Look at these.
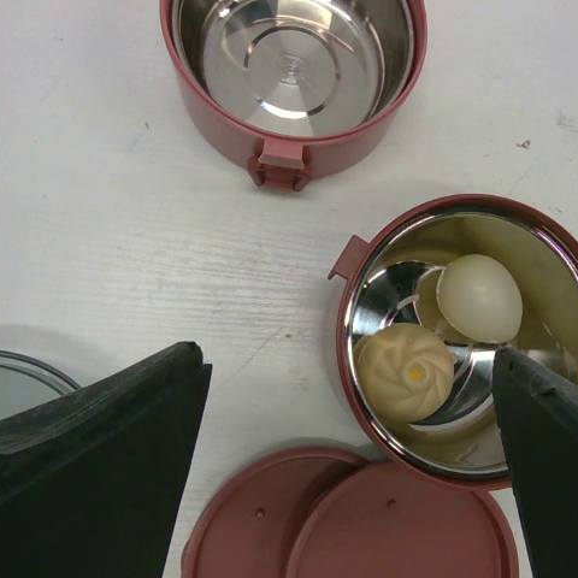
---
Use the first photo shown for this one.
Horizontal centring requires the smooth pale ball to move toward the left.
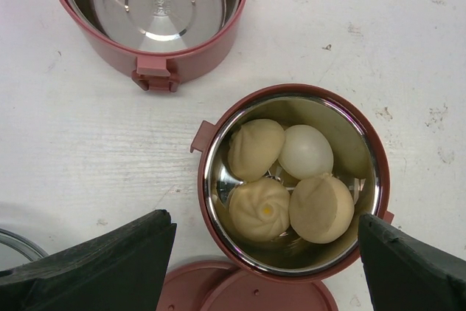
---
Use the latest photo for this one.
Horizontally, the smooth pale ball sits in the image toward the right.
